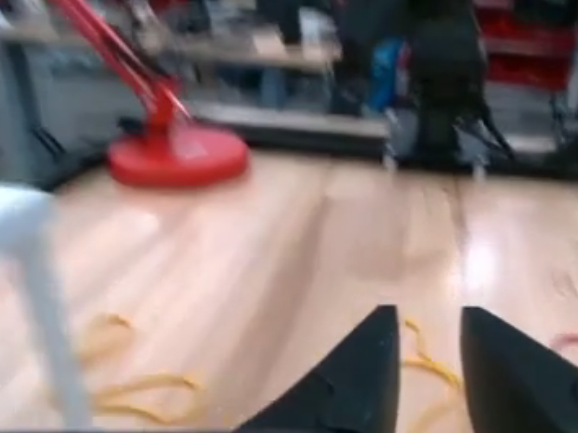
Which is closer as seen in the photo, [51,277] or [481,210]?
[51,277]

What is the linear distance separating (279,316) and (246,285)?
0.049 m

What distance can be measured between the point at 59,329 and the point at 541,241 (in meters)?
0.399

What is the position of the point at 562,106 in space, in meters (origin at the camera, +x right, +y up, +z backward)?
(1.882, 0.768, -3.408)

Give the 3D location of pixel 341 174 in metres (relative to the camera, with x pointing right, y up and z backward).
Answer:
(0.062, 0.048, -0.614)

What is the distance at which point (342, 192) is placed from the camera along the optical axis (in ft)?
1.859

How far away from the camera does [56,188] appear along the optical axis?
1.864 feet

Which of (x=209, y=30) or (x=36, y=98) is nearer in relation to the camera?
(x=209, y=30)

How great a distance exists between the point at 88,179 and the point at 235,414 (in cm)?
38.9

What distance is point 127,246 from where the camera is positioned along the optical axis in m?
0.460

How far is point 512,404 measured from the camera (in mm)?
70

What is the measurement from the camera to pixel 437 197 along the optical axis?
1.812 feet

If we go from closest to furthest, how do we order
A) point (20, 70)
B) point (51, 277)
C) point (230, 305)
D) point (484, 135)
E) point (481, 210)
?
point (51, 277), point (230, 305), point (481, 210), point (484, 135), point (20, 70)

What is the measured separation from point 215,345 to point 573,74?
12.282 ft

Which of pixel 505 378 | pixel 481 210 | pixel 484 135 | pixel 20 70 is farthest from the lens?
pixel 20 70

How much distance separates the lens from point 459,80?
1.879 ft

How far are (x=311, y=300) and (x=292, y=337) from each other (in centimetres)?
4.5

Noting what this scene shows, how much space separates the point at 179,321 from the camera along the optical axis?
0.364m

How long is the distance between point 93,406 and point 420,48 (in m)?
0.468

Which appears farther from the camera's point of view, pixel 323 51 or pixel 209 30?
pixel 209 30

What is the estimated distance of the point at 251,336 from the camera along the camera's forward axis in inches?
13.61

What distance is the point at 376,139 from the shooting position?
69.2 centimetres

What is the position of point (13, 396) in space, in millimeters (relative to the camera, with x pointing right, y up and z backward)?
(-144, -97, -305)
